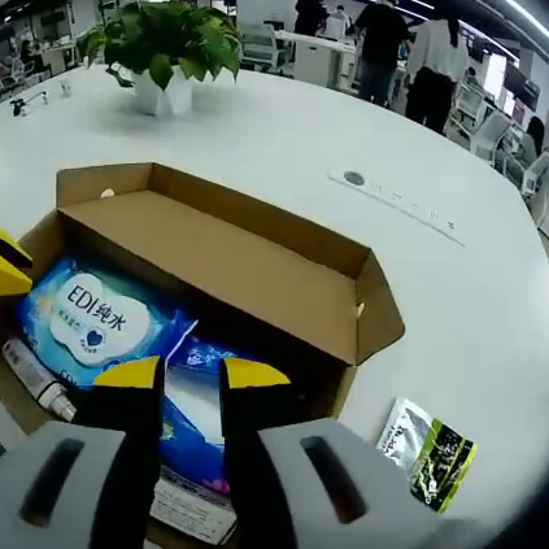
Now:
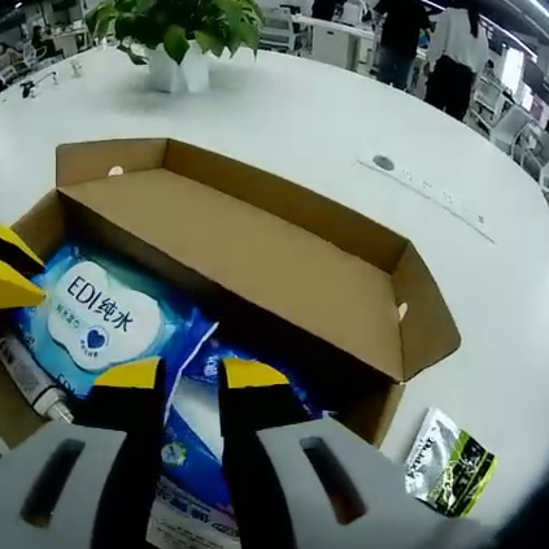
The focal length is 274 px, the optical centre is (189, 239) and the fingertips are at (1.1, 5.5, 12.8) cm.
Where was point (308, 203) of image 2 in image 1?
[279, 220]
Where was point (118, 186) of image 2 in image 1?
[110, 206]
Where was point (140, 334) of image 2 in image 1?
[133, 332]
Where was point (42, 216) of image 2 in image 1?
[43, 233]
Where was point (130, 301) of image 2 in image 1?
[123, 305]
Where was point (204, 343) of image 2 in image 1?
[186, 337]
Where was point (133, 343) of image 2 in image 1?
[126, 340]
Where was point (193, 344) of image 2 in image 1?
[177, 338]
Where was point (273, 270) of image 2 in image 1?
[244, 278]
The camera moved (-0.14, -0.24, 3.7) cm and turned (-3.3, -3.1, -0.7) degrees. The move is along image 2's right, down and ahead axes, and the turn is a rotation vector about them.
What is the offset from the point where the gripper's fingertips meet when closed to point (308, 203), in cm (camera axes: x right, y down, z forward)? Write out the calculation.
In image 1: (279, 220)
Lens distortion: too large to triangulate
Depth ≈ 24.7 cm
Right of the camera ≈ 11.6 cm
Down from the camera ≈ -3.5 cm
Offset = (right, down, depth) − fingertips = (11.6, -3.5, 24.7) − (1.1, 5.5, 12.8) = (10.5, -9.0, 11.9) cm
Would closing now pinch that exact spot? no
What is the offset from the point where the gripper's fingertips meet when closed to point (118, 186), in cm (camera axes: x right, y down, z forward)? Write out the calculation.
In image 1: (110, 206)
Lens distortion: small
With the camera's turn undone = (110, 206) rotated by (3.3, 3.1, 0.7) degrees = (126, 190)
Shift in x = 126 − 118 = 8 px, too small to triangulate
Depth ≈ 25.4 cm
Right of the camera ≈ -6.8 cm
Down from the camera ≈ -5.1 cm
Offset = (right, down, depth) − fingertips = (-6.8, -5.1, 25.4) − (1.1, 5.5, 12.8) = (-7.9, -10.6, 12.6) cm
Would closing now pinch that exact spot? no
